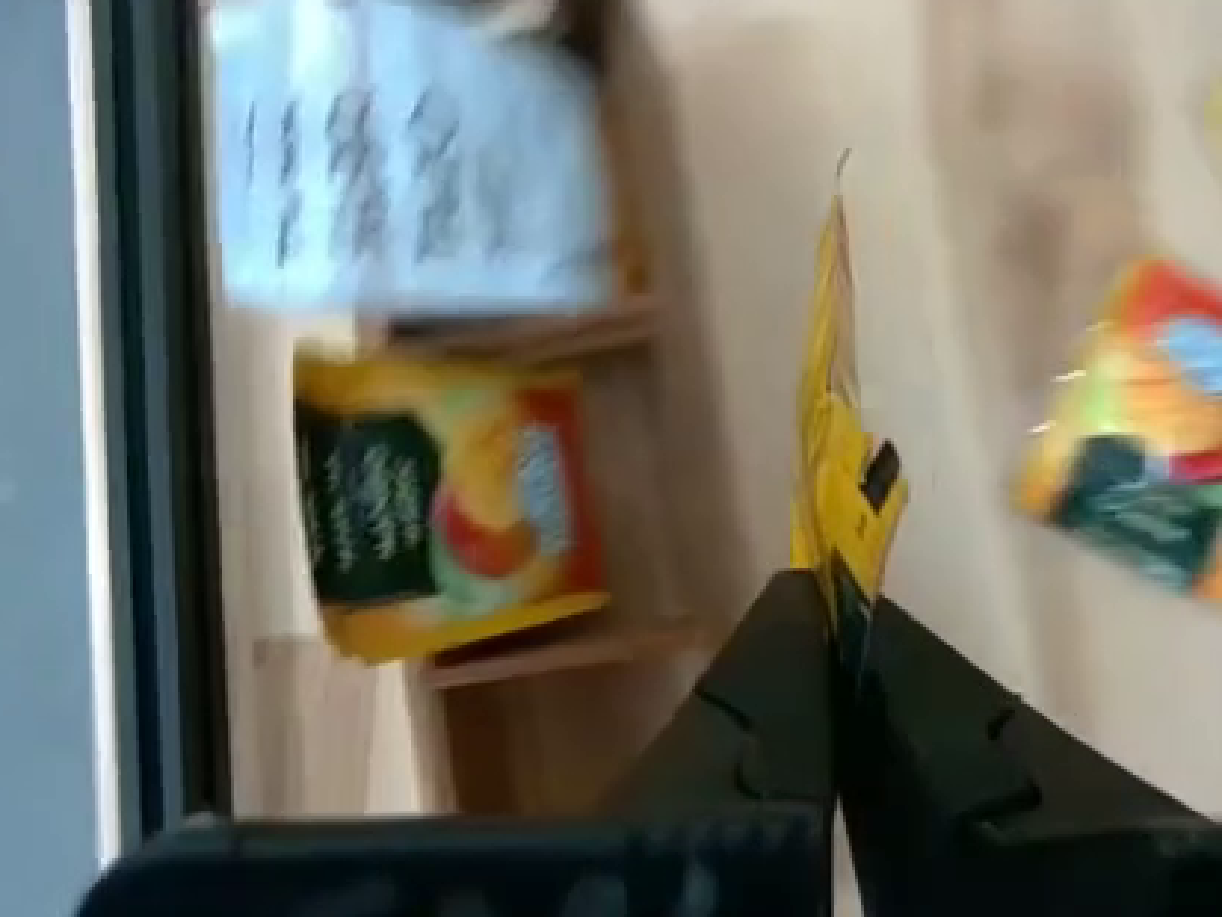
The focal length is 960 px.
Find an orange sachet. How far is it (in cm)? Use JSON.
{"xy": [436, 507], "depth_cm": 21.8}
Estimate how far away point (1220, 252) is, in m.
0.258
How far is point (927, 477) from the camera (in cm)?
26.2
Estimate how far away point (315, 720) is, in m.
0.274
